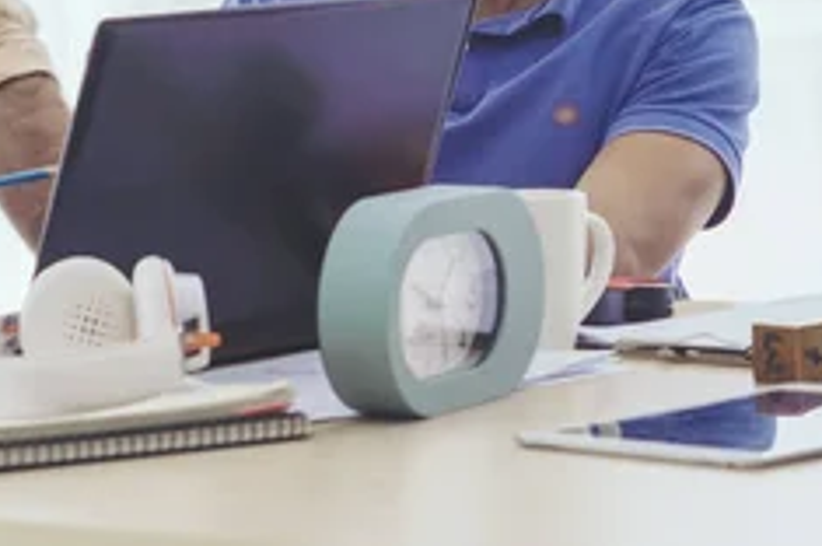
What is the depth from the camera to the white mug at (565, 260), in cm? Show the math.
Opposite edges: (544, 188), (568, 350)
Actual size across the view ≈ 11.6 cm
Size in pixels = √((568 - 544)² + (350 - 188)²) = 164 px
Focal length ≈ 4780 px
Distance = focal length × actual size / size in pixels = 4780 × 11.6 / 164 = 338.1 cm
